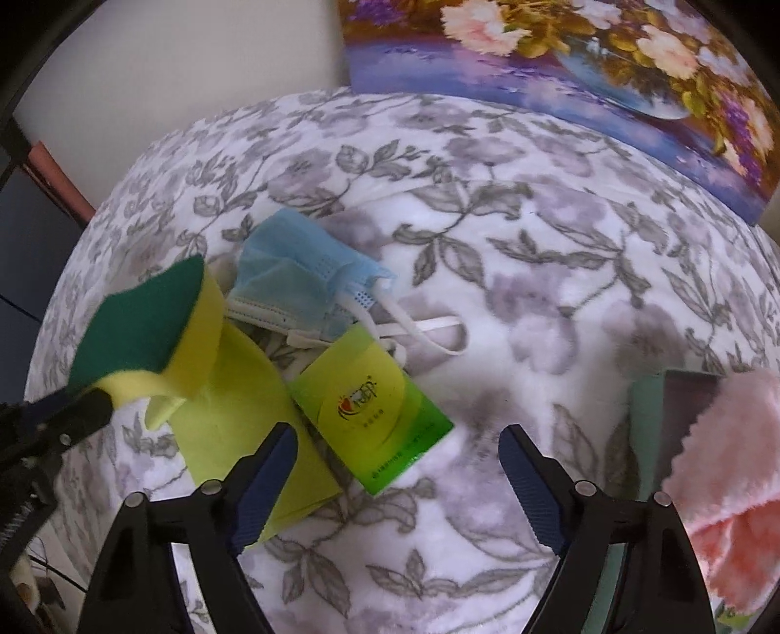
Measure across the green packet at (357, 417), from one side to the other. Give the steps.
True span ≈ 4.5 cm
Opposite edges: (327, 445), (406, 373)
Span in pixels = √((406 − 327)² + (445 − 373)²) = 107 px
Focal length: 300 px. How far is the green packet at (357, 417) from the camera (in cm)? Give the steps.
Distance from the camera = focal length × true span / span in pixels = 300 × 4.5 / 107 = 12.6 cm
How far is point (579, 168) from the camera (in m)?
0.188
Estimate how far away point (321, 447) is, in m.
0.141
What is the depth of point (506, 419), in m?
0.135
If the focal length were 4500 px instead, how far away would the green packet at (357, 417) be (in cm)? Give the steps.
Distance from the camera = focal length × true span / span in pixels = 4500 × 4.5 / 107 = 189.3 cm
